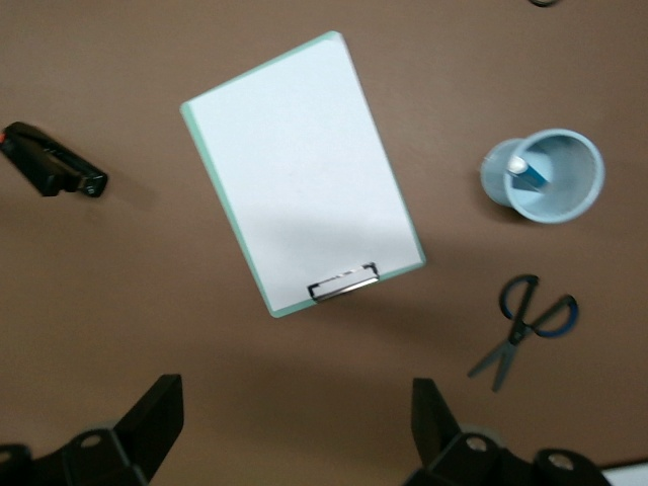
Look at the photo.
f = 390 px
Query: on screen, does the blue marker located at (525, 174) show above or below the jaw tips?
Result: above
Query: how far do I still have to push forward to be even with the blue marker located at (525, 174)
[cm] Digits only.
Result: 24.1
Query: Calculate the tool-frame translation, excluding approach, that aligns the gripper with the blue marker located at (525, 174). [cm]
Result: right: 21.4 / up: 10.3
